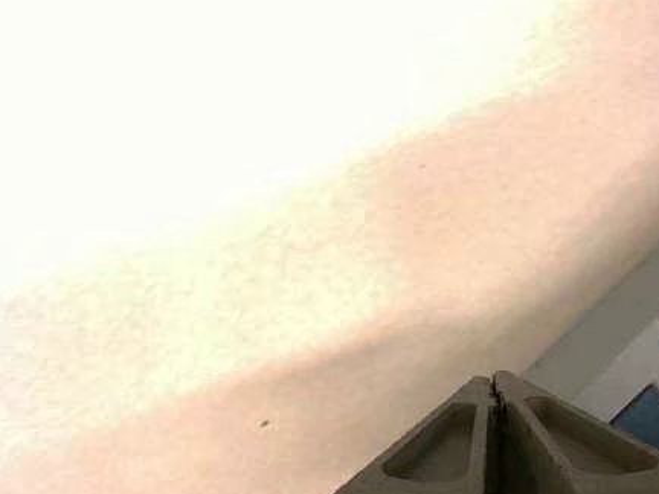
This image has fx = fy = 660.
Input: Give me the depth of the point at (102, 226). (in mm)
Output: 259 mm.
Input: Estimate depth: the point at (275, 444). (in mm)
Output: 239 mm.
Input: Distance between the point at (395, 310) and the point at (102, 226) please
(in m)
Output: 0.111 m.
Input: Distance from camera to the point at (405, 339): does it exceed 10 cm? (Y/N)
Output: Y.
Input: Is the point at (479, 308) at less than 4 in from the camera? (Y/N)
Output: N.
